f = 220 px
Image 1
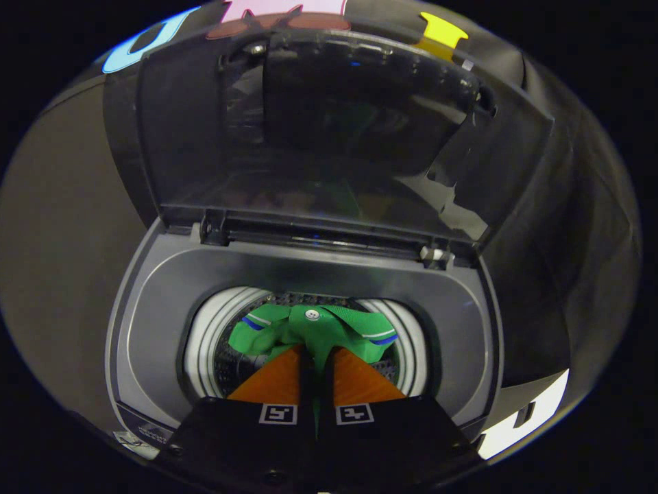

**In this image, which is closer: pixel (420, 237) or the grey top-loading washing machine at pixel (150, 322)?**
The grey top-loading washing machine at pixel (150, 322).

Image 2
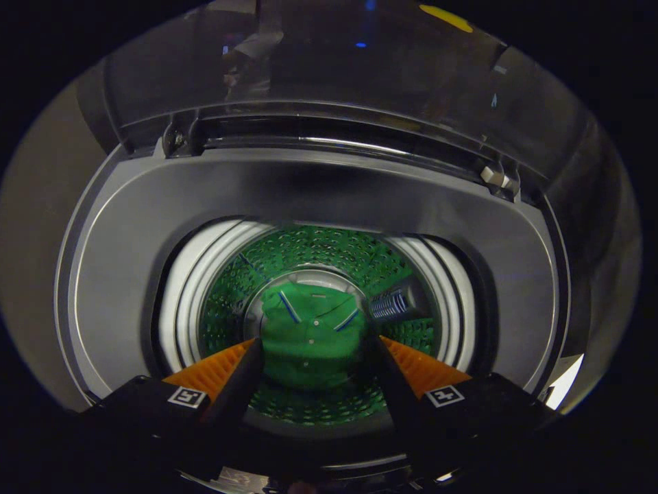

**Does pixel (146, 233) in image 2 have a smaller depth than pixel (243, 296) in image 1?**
Yes.

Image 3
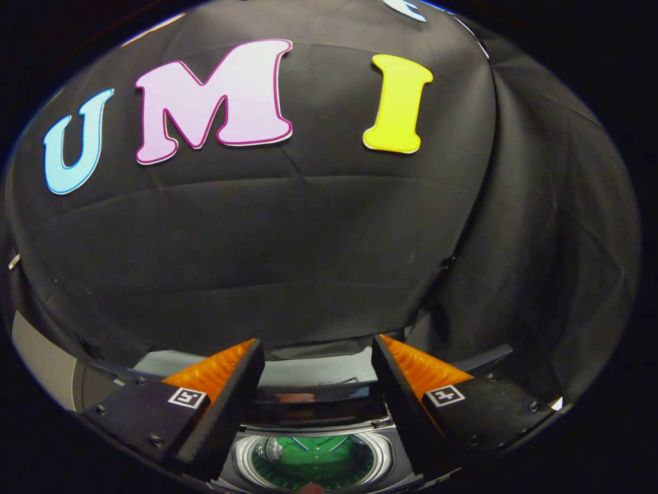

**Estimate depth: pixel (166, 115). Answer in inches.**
~11.5 in.

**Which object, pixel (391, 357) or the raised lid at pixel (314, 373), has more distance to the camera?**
The raised lid at pixel (314, 373).

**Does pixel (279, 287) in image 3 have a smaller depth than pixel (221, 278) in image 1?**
No.

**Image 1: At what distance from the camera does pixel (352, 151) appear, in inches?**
~6.5 in.

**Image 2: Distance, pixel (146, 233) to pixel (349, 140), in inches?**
~6.7 in.

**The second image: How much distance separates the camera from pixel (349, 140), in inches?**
~5.2 in.

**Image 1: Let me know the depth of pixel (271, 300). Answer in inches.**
~9.5 in.

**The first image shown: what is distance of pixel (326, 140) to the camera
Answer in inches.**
~6.2 in.

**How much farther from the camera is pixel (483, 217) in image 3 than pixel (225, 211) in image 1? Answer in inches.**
14.3 in.

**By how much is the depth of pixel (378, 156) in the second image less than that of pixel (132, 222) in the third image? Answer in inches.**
10.4 in.

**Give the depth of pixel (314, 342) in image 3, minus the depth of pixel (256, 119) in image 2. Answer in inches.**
27.7 in.

